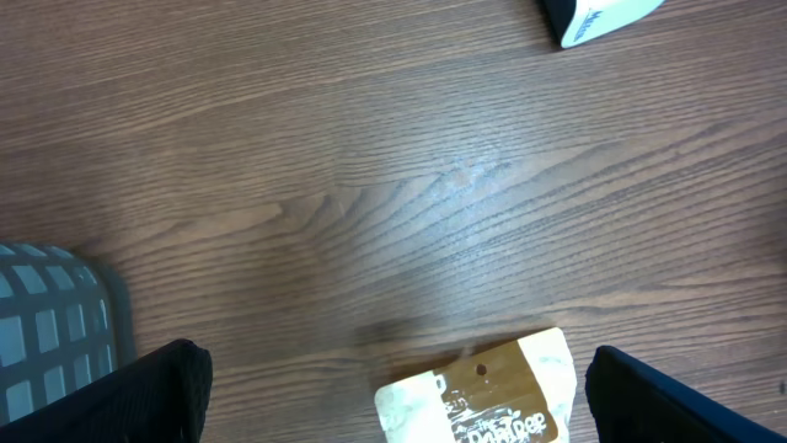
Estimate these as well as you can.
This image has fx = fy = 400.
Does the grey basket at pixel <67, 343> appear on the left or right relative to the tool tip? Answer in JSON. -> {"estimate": "left"}
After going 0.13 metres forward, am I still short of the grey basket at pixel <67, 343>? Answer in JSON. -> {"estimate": false}
